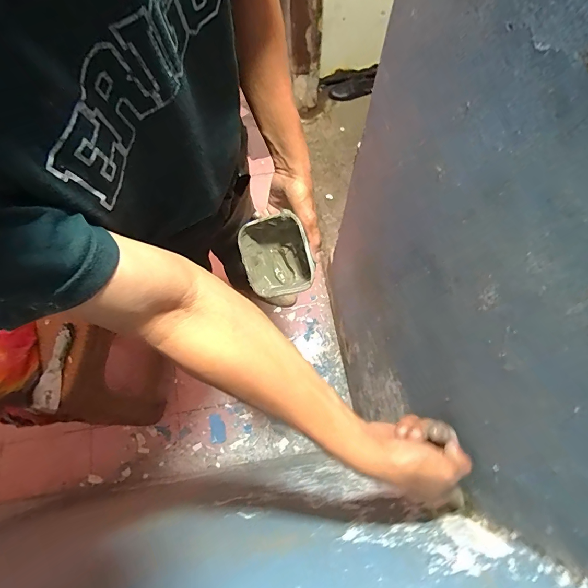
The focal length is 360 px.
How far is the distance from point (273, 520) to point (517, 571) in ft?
1.091

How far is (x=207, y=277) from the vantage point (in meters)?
0.353

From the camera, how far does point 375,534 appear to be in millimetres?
397

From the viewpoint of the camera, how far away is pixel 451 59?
297 mm

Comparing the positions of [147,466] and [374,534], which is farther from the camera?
[147,466]

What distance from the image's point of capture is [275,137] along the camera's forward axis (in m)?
0.489

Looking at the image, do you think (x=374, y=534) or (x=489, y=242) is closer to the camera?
(x=489, y=242)

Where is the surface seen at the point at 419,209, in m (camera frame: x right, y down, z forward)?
(0.146, -0.098, 0.418)

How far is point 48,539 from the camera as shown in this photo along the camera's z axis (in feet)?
3.461

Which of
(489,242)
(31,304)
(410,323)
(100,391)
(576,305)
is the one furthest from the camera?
(100,391)

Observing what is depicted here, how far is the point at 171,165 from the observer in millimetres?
346

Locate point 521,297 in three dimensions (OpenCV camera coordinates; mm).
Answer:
(165, 2, 261)

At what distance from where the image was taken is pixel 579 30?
0.182m

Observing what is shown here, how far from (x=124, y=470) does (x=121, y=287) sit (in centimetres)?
115.3

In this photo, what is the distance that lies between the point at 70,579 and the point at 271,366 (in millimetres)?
1217

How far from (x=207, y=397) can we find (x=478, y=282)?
43.70 inches

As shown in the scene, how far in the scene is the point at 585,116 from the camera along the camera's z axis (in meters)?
0.190

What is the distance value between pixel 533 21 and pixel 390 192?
0.933 ft

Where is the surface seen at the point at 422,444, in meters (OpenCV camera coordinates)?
(0.128, 0.151, 0.361)

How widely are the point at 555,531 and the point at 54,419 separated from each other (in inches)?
40.41

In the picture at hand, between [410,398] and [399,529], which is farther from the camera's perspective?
[410,398]

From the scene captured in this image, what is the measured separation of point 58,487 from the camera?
1.166 m

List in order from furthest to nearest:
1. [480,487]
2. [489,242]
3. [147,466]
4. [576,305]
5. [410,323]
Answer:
[147,466]
[410,323]
[480,487]
[489,242]
[576,305]
